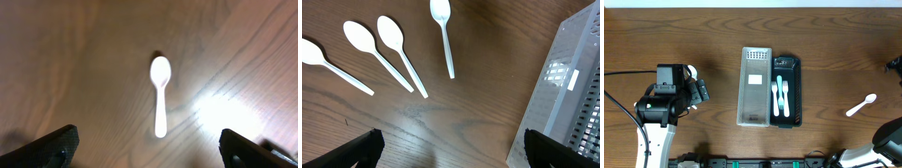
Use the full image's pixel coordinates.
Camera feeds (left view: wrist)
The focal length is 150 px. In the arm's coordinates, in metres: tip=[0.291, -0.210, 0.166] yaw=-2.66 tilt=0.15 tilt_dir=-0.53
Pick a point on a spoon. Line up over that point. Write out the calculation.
Spoon: pixel (159, 93)
Where the gripper would land: (156, 73)
Error right in the picture ~ 0.008 m
Error up in the picture ~ -0.037 m
Picture right, in the arm's axes = (cos(yaw), sin(yaw)) = (cos(-2.66), sin(-2.66)) = (-0.886, -0.463)
Picture up, in the arm's axes = (-sin(yaw), cos(yaw)) = (0.463, -0.886)
Move = error right * picture right + error up * picture up = 0.008 * (-0.886, -0.463) + (-0.037) * (0.463, -0.886) = (-0.024, 0.029) m
New position = tip + move = (0.291, -0.210) + (-0.024, 0.029) = (0.267, -0.181) m
Length of the move = sqrt((-0.024)**2 + 0.029**2) = 0.038 m
Lined up before the move (within 0.02 m)? 0.038 >= 0.02, so no
